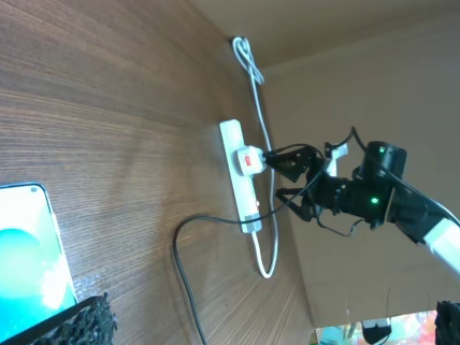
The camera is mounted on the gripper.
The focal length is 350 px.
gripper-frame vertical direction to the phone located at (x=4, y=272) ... down
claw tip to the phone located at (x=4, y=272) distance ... 19.5 centimeters
